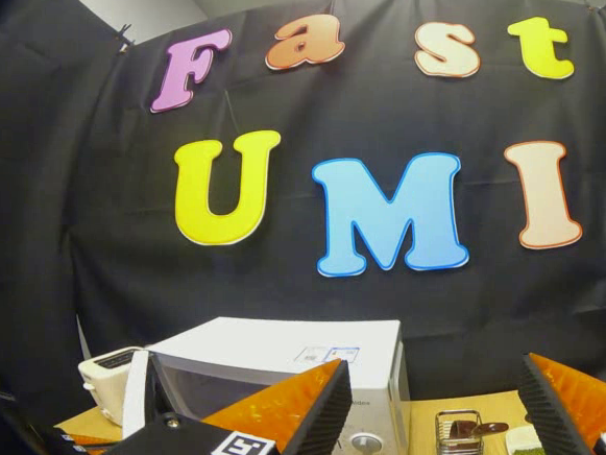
Checking the surface at (x=543, y=415) against the surface at (x=462, y=278), the farther from the camera turns out to be the surface at (x=462, y=278).
Taking depth into account, the surface at (x=255, y=184) and the surface at (x=162, y=132) are 40 cm apart.
In the comparison between the surface at (x=255, y=184) and the surface at (x=514, y=270), the closer to the camera is the surface at (x=514, y=270).
In camera coordinates, the surface at (x=214, y=261) has a depth of 84 cm.
